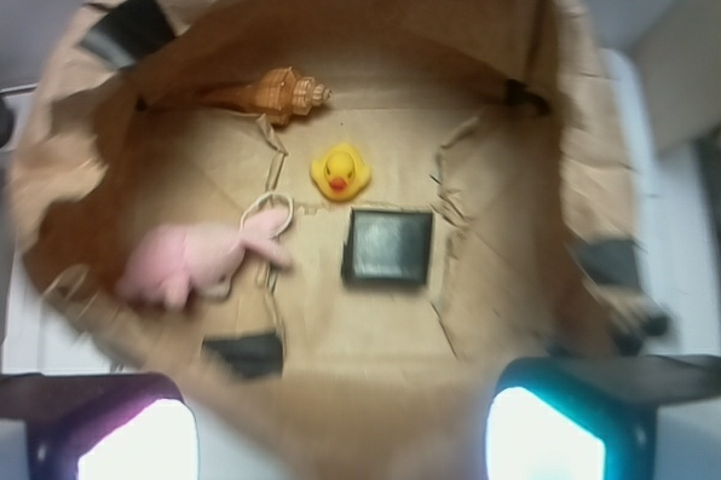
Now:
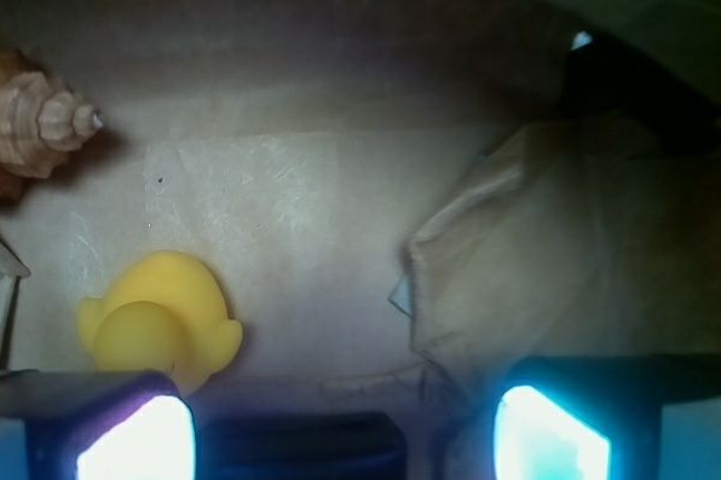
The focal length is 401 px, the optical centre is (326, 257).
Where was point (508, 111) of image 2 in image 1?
[484, 104]
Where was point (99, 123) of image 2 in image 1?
[330, 97]
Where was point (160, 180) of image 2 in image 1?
[342, 123]
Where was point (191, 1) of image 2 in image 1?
[362, 58]
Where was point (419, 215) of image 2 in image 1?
[444, 143]
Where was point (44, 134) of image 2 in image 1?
[313, 97]
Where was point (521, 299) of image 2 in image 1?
[487, 179]
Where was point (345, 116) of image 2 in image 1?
[416, 104]
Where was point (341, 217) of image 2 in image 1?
[412, 141]
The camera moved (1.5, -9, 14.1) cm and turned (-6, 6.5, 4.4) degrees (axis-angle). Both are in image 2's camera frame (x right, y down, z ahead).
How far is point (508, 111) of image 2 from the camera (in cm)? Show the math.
In image 1: (484, 104)
Lens distortion: small
Without the rotation = (484, 104) rotated by (6, -6.5, -4.4) degrees = (426, 50)
Disparity in x = 426 - 508 = -82 px
Pixels from centre = 426 - 326 = 100 px
Depth = (focal length * move right - pixels from centre * move ahead) / disparity = (401 * 1.5 - 100 * 14.1) / (-82) = (601.5 - 1410) / (-82) = -808.5 / (-82) = 9.9 cm
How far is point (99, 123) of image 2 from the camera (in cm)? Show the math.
In image 1: (330, 97)
Lens distortion: too large to triangulate
Depth ≈ 8.0 cm
